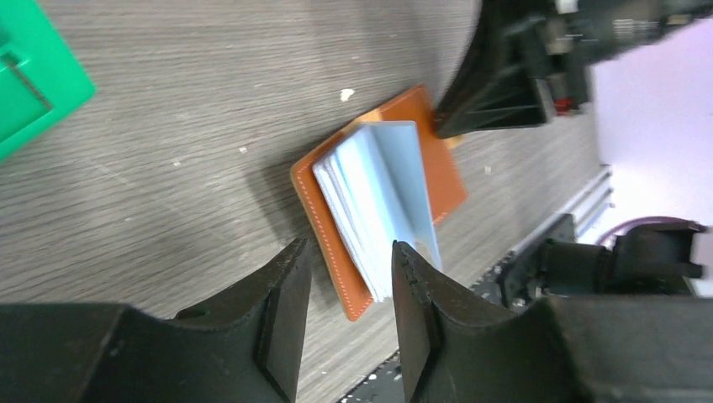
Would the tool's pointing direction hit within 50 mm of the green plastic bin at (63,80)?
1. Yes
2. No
2. No
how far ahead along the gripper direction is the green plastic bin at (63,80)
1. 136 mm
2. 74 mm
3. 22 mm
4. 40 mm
3. 22 mm
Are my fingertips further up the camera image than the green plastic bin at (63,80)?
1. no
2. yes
1. no
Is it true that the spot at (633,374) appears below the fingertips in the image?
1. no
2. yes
2. yes
